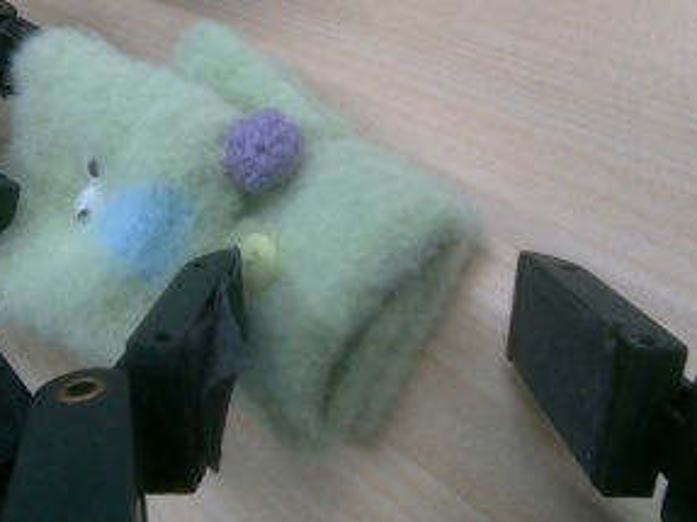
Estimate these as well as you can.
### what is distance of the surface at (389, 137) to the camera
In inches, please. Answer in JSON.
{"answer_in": 5.9}

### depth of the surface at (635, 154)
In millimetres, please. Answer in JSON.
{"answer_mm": 127}

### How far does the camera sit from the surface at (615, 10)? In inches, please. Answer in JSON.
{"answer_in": 5.7}

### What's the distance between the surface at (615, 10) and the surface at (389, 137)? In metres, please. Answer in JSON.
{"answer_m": 0.070}

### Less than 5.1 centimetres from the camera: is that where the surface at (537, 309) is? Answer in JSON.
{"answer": false}

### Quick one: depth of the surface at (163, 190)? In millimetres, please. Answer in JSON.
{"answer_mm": 117}

